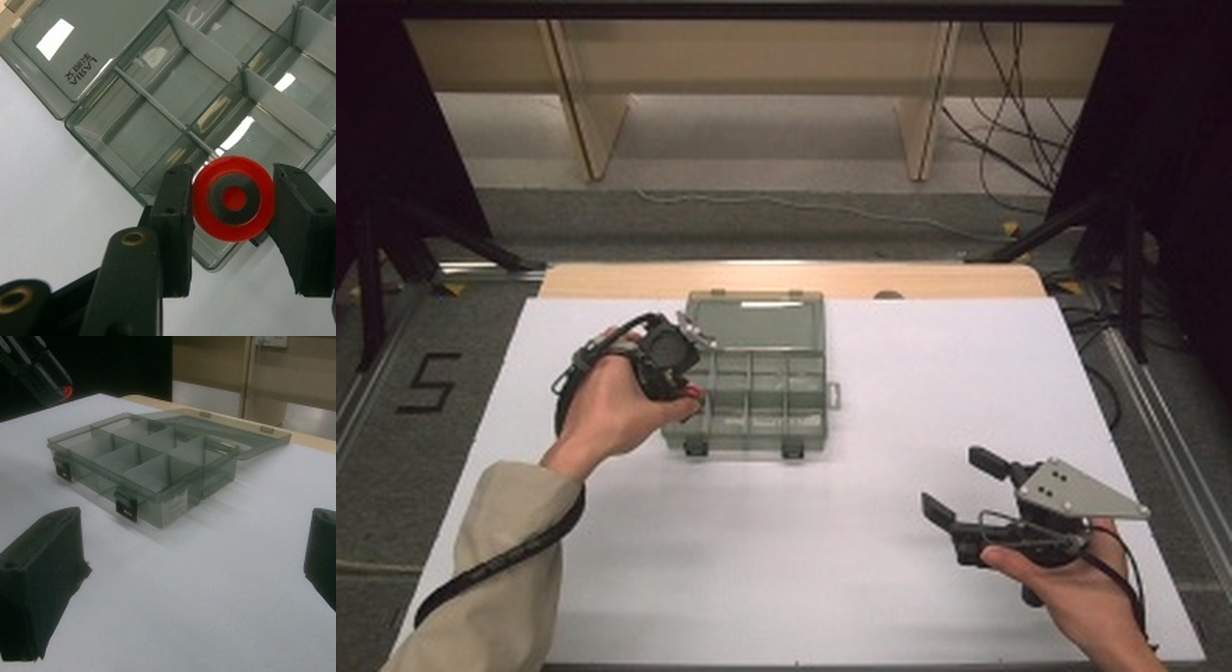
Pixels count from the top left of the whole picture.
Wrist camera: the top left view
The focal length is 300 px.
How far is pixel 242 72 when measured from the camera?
0.170 meters

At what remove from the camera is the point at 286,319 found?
17.9cm

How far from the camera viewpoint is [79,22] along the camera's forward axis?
0.253m

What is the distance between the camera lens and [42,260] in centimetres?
23.8

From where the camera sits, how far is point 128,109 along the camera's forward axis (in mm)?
234

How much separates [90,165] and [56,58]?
0.090 meters

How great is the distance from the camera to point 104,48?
24.0 centimetres

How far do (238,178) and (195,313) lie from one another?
145 millimetres

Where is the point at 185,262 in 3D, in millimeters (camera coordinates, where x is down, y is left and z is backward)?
(23, -4, -74)

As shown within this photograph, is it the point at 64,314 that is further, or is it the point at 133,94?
the point at 133,94

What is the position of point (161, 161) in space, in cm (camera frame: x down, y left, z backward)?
(-0.4, 0.3, -17.6)

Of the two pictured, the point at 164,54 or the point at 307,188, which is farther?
the point at 164,54

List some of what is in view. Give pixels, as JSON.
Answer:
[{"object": "small red ring", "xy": [234, 200]}]

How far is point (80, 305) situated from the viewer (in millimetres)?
66

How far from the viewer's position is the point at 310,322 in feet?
0.572

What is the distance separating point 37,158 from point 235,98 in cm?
16.2

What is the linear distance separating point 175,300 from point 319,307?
0.091 metres

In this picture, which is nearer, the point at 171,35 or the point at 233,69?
the point at 233,69
